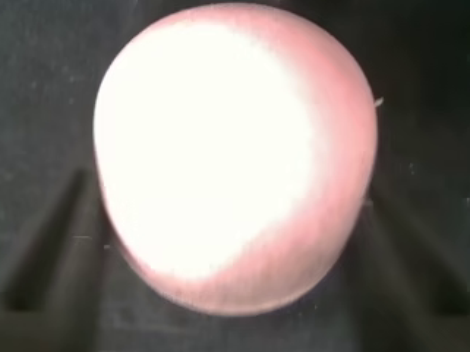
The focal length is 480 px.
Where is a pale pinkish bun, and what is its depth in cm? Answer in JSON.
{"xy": [236, 131], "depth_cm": 9.0}
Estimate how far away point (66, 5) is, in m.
0.112
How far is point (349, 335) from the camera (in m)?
0.181
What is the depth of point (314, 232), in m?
0.095
